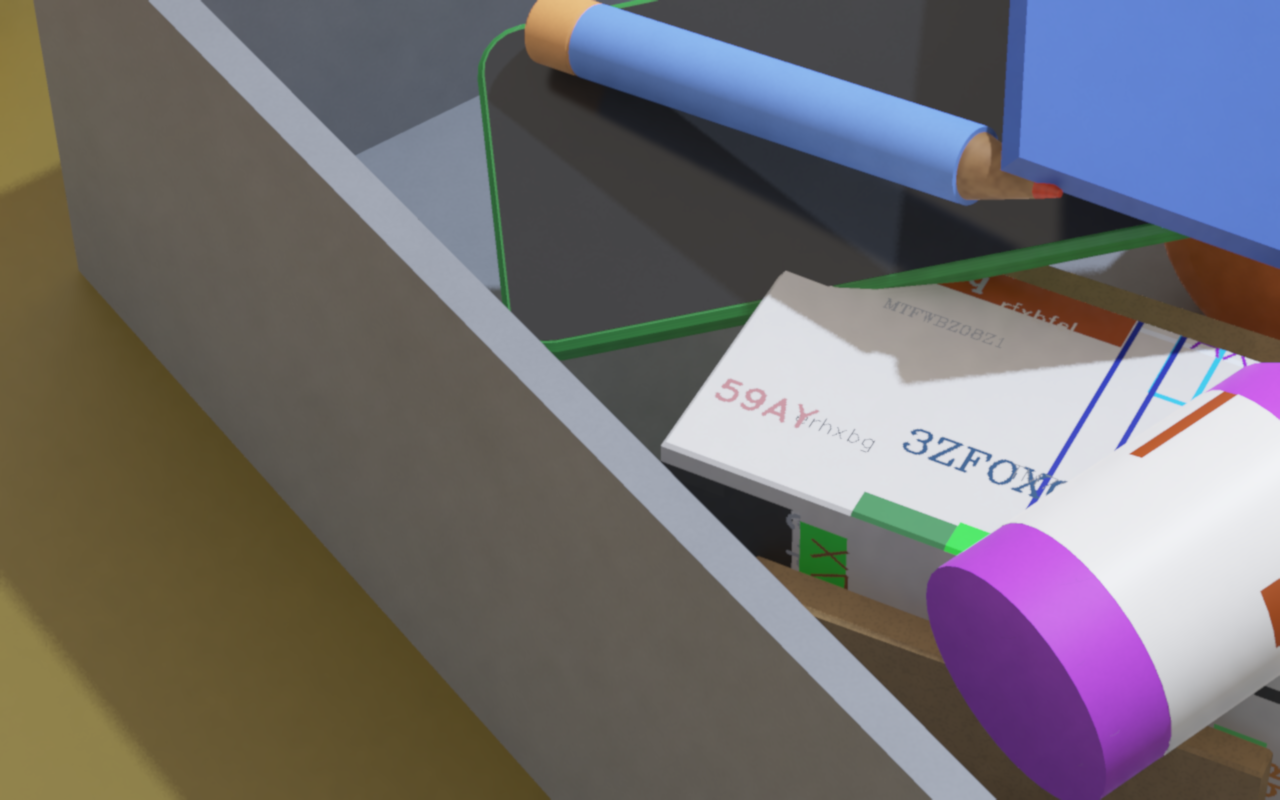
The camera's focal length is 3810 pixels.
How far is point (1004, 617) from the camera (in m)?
0.668
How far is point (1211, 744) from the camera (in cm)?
72.3
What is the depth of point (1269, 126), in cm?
75.9
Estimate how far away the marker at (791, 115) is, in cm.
77.2
